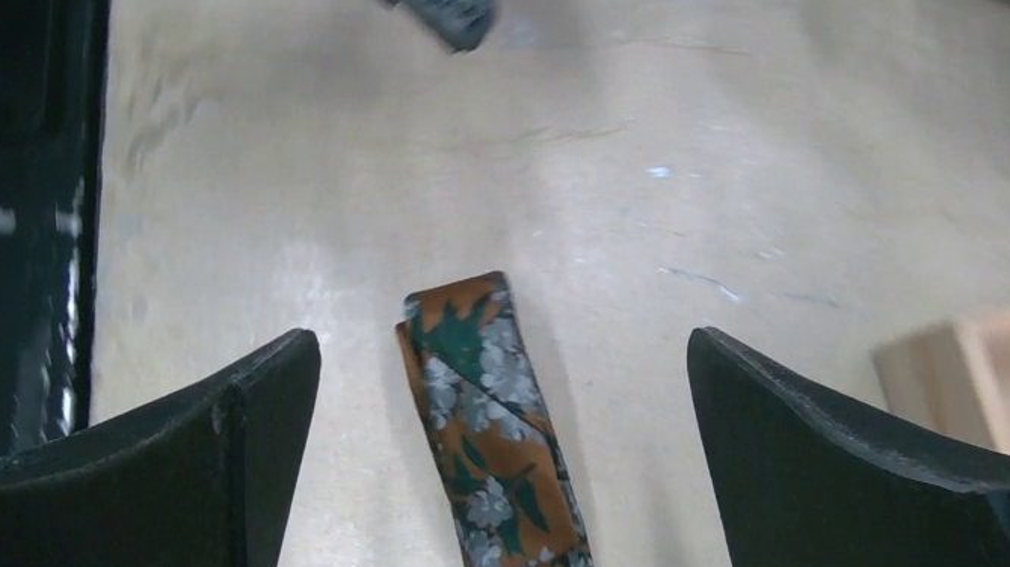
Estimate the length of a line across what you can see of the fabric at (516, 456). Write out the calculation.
True size ≈ 3.7 cm
Edges: (442, 478), (558, 445)
Apparent size = √((558 − 442)² + (478 − 445)²) = 121 px
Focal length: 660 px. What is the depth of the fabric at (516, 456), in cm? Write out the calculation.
Depth = focal length × true size ÷ apparent size = 660 × 3.7 ÷ 121 = 20.2 cm
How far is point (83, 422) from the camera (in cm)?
24.1
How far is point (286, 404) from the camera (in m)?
0.128
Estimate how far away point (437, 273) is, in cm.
24.9
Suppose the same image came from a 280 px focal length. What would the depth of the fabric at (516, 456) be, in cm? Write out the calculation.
Depth = focal length × true size ÷ apparent size = 280 × 3.7 ÷ 121 = 8.6 cm
